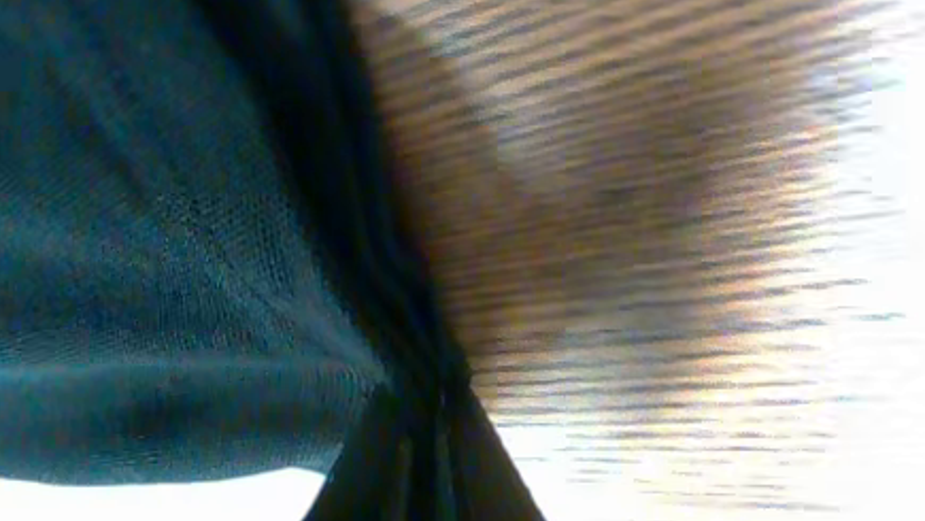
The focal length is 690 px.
I need the offset from my fingertips to the black garment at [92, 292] along my own left/right, up/down and forward/back axes. left: 5.5 cm; up: 0.4 cm; forward: 2.4 cm
